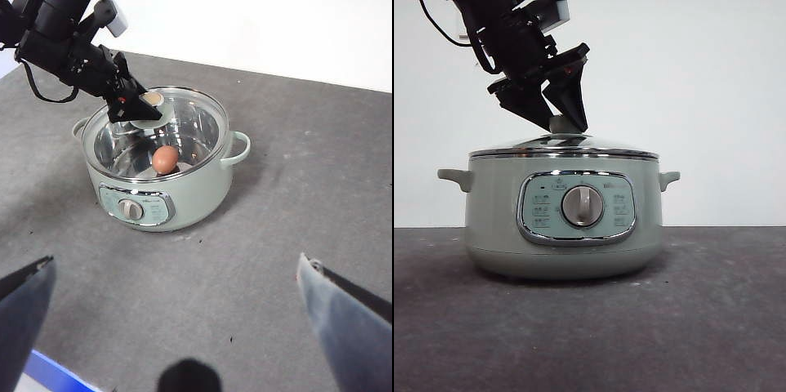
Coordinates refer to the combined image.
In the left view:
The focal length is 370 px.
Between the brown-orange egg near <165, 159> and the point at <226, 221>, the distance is 0.150 m.
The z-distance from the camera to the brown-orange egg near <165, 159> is 0.628 m.
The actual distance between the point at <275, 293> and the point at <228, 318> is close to 0.078 m.
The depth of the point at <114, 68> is 0.487 m.
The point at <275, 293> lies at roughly 0.530 m from the camera.
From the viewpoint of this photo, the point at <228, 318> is 0.510 m away.
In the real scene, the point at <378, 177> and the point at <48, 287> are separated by 0.657 m, point to point.
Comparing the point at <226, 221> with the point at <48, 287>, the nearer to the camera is the point at <48, 287>.
